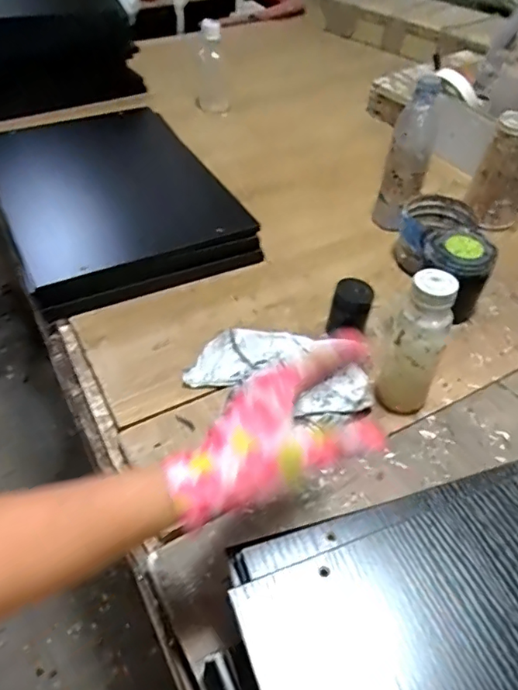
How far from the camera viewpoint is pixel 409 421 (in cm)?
57.7

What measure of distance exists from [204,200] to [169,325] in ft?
2.240

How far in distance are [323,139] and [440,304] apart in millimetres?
652

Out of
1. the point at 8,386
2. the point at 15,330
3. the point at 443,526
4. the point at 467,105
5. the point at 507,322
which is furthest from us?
the point at 15,330

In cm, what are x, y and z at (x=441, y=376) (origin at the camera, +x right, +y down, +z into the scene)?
(21.4, 3.7, 61.8)

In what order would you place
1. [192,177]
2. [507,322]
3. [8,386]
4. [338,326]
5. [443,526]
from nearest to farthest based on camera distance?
[443,526]
[338,326]
[507,322]
[192,177]
[8,386]

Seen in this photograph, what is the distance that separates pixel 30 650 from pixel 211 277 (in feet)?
3.083

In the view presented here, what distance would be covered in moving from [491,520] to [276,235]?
0.546m

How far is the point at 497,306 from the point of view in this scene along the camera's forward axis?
2.302 feet

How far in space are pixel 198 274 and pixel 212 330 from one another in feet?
0.313

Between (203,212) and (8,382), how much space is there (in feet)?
2.615

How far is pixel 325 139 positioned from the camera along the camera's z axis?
1026mm

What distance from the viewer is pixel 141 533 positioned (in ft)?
1.073

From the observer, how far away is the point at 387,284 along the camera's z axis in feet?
2.456

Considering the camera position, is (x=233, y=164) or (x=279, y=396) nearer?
(x=279, y=396)

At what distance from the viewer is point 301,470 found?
1.040 feet

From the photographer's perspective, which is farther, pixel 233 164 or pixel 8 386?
pixel 8 386

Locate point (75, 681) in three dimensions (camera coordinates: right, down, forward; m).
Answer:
(-0.384, 0.705, 1.105)

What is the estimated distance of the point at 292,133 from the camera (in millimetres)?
1044

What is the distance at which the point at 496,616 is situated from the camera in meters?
0.313

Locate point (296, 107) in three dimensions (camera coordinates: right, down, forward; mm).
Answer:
(76, -482, 1068)

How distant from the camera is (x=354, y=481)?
533 mm

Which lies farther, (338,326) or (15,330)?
(15,330)
